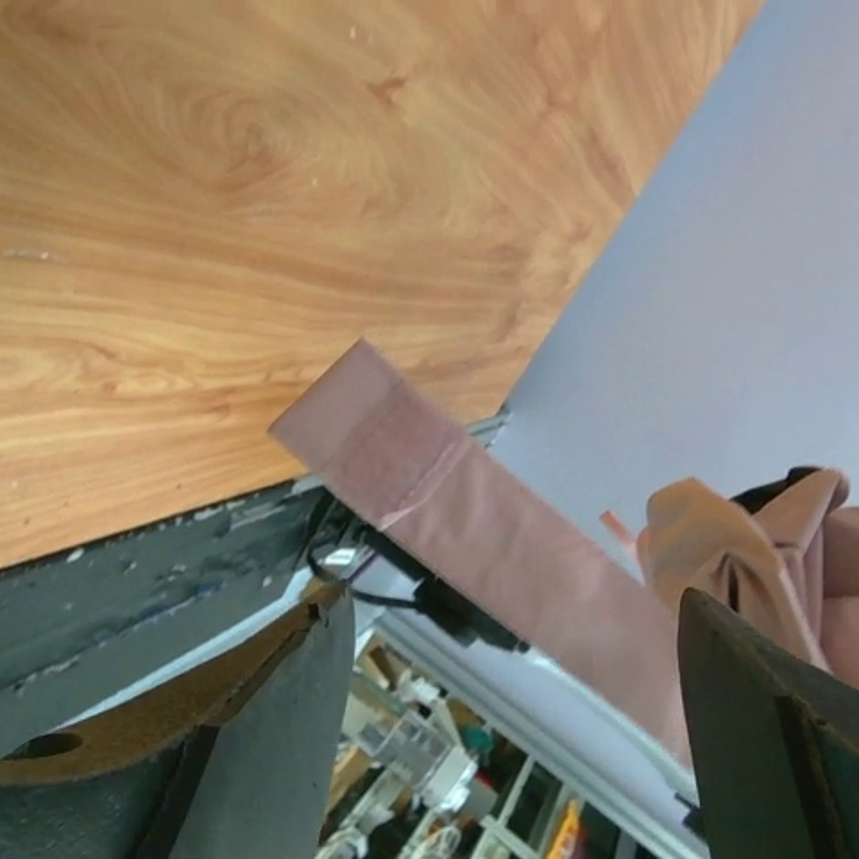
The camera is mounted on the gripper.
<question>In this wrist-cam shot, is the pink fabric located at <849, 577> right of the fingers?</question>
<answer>Yes</answer>
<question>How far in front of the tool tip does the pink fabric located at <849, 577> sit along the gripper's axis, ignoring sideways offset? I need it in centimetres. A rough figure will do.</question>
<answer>4 cm or so.</answer>
